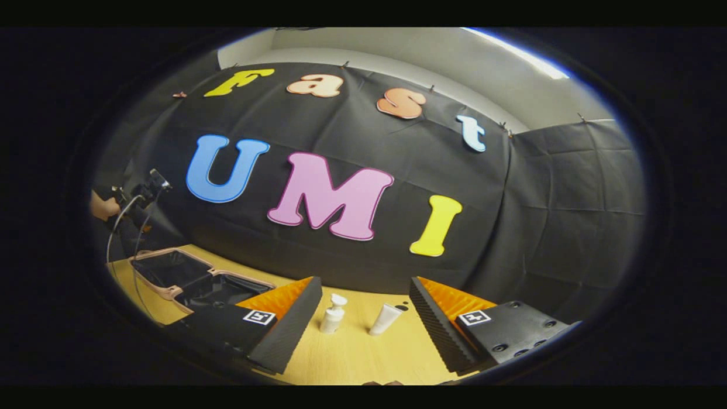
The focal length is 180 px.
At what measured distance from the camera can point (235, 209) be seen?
518 mm

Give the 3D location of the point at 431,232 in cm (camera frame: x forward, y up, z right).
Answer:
(67.0, -12.1, 27.3)

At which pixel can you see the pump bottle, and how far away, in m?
(332, 313), 0.342 m

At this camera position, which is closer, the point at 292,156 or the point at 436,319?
the point at 436,319

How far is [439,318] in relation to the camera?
0.07 metres

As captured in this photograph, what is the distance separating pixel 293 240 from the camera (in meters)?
0.58

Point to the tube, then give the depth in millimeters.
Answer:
(385, 319), 370 millimeters

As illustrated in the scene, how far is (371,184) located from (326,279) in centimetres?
45.3

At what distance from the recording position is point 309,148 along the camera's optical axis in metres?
0.55

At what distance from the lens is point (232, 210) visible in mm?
515

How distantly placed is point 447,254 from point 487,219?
0.31 meters

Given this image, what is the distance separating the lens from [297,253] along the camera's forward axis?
0.59 metres

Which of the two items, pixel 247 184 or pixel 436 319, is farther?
pixel 247 184

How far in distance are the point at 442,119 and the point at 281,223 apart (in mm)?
826

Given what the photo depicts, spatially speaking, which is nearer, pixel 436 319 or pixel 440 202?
pixel 436 319

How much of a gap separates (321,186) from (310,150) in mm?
149

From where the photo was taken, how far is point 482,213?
716mm

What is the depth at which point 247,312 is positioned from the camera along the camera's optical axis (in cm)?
6.0

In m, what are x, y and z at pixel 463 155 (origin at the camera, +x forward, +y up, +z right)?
(0.670, 0.261, 0.445)

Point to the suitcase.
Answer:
[189, 277]
